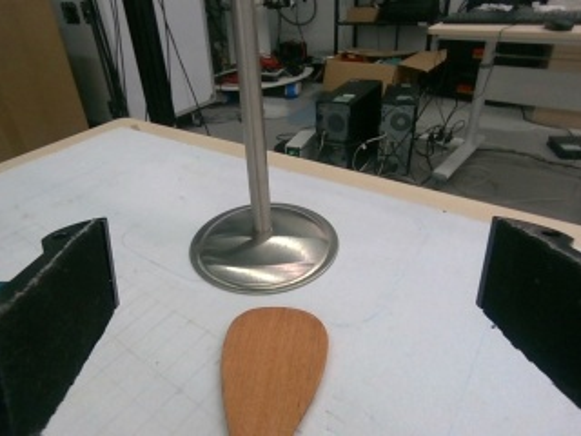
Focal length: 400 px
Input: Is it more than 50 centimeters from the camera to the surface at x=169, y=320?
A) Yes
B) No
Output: B
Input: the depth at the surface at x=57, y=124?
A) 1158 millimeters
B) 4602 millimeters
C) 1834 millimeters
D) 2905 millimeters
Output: C
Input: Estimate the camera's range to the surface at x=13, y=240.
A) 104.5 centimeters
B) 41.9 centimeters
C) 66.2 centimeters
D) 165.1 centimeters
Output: B
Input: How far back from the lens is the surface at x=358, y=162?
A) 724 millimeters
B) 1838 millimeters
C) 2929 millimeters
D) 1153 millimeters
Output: B
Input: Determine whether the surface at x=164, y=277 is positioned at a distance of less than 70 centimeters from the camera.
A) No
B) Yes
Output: B
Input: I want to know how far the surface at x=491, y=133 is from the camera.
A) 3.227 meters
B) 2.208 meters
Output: B
